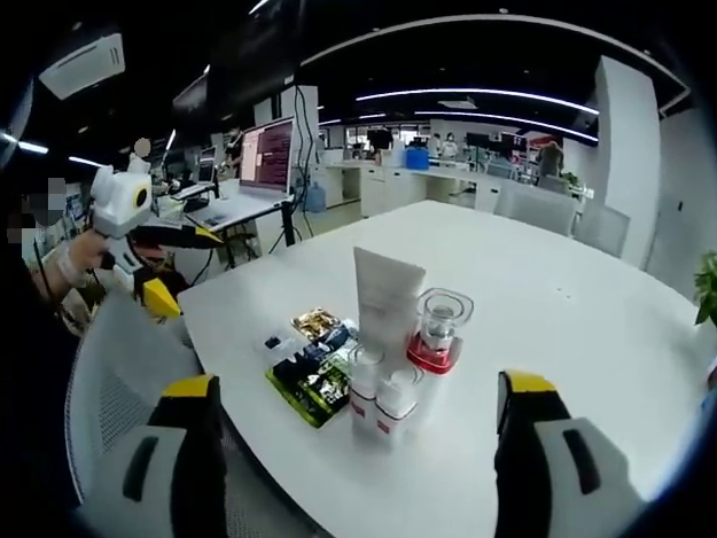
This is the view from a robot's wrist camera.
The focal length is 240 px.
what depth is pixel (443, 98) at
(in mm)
4016
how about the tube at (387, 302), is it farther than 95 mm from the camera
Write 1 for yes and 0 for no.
1
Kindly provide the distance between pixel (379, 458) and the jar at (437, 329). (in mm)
158
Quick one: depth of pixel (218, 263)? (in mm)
1799
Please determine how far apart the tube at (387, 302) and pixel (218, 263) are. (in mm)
2017
